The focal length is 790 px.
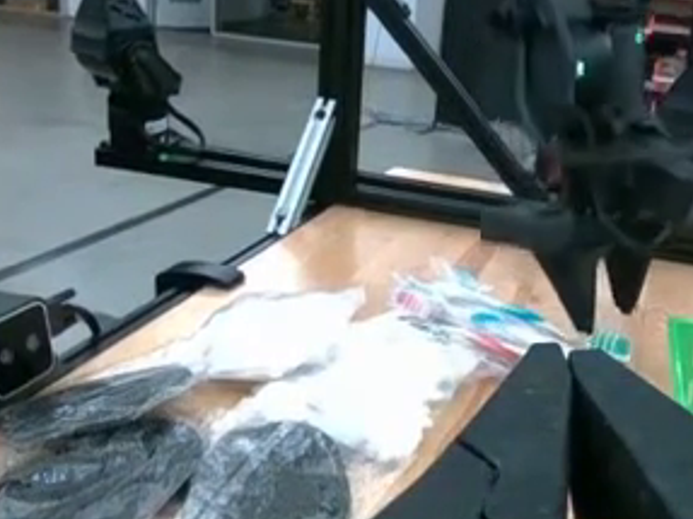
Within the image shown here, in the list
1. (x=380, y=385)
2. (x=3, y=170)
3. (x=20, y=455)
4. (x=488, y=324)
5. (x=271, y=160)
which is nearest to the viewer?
(x=20, y=455)

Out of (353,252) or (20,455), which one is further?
(353,252)

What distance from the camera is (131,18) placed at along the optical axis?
2.882 ft

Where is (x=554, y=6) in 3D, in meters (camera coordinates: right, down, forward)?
(0.114, -0.139, 0.416)

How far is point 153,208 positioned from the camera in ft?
11.44

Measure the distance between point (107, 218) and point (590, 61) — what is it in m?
3.18

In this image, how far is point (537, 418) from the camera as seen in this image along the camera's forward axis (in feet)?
0.25

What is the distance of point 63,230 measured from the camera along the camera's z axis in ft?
10.69

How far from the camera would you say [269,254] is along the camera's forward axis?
697 mm

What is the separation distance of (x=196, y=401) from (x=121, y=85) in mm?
559

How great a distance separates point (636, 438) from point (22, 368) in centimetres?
43.8

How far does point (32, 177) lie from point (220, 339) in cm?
366.6

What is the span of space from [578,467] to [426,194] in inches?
30.61

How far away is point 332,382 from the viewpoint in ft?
1.47

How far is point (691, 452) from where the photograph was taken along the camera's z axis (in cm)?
6.7

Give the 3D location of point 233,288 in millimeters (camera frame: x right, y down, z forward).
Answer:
(-84, 22, 626)

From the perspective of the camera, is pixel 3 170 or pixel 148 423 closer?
pixel 148 423

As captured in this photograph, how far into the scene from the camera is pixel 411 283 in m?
0.63

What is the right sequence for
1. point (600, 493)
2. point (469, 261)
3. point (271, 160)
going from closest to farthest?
point (600, 493), point (469, 261), point (271, 160)

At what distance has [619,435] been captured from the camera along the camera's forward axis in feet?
0.24

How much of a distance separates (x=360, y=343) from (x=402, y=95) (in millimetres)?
3336

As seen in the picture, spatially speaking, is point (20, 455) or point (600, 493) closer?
point (600, 493)

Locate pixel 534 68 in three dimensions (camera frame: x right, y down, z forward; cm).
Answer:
(10.3, -10.4, 41.6)
